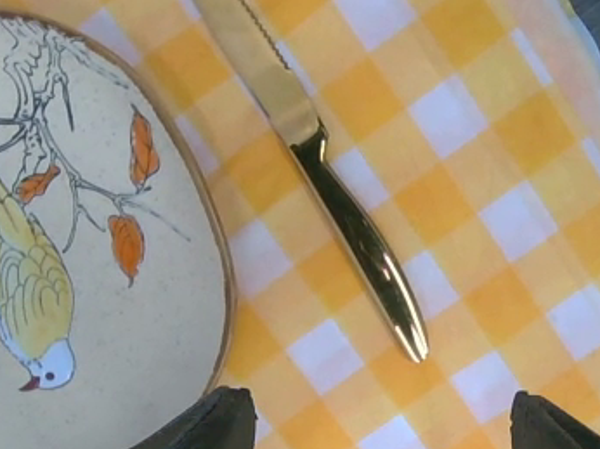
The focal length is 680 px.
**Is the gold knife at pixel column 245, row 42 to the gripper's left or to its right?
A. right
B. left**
B. left

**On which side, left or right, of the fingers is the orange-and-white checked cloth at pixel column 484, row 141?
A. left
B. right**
B. right

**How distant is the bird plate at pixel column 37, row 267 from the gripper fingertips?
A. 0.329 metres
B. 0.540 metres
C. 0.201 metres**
C. 0.201 metres

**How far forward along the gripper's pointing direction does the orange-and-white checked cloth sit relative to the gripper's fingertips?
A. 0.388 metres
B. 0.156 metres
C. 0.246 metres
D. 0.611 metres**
B. 0.156 metres

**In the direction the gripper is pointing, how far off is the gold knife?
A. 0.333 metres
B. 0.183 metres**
B. 0.183 metres

